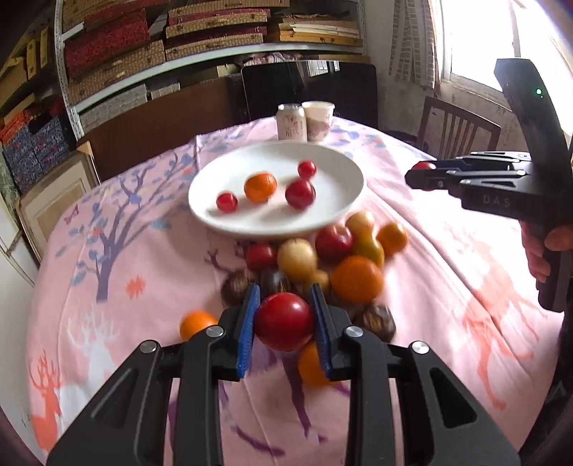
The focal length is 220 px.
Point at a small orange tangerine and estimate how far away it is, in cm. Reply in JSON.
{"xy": [261, 185], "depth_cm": 28.2}
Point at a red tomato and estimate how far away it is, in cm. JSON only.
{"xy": [283, 319], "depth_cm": 9.4}
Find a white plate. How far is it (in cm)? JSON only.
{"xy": [339, 181], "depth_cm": 32.7}
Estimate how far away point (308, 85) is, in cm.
103.8
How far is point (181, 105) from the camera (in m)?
0.88
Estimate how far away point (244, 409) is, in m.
0.13
